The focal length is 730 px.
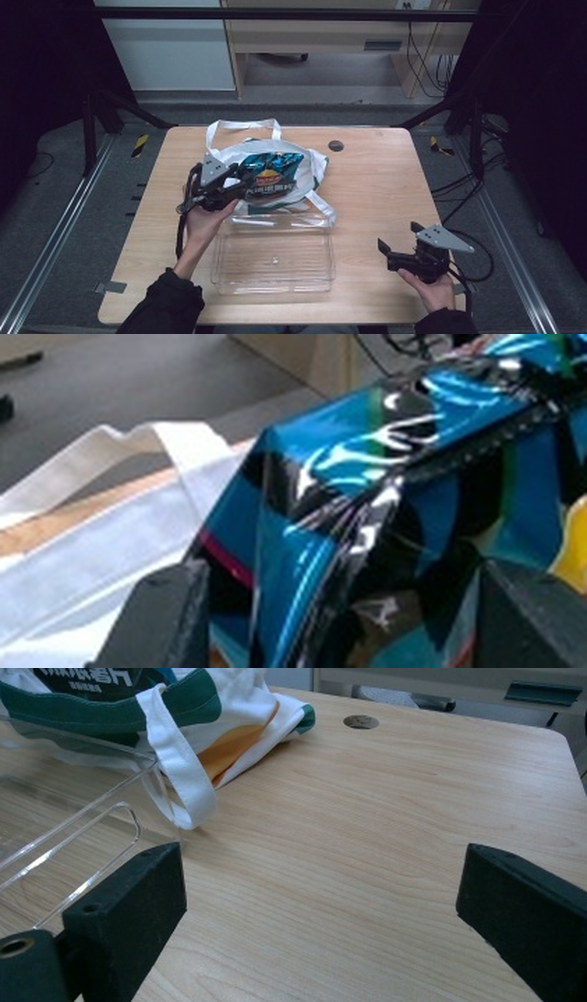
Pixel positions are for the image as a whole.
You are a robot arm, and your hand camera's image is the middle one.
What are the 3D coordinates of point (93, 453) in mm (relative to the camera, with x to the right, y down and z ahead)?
(-113, -26, 413)

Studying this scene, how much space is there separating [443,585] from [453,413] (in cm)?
2.6

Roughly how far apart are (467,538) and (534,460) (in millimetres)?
17

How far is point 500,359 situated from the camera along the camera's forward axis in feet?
0.432

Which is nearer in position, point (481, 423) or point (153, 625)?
point (153, 625)

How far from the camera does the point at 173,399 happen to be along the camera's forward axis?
184.7 cm

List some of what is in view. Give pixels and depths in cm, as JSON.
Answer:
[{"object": "chip bag", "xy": [396, 561], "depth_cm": 9.6}]

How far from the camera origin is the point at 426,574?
0.330ft

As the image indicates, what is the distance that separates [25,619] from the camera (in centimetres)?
28.1

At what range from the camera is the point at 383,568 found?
0.095 meters

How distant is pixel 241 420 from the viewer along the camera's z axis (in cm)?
174.1

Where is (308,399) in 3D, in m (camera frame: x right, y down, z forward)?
(0.034, -0.239, 1.807)

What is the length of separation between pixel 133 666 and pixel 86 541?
0.226m

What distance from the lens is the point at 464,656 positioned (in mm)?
115

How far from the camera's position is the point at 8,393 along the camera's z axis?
1928mm

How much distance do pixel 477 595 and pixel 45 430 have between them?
1.767 meters
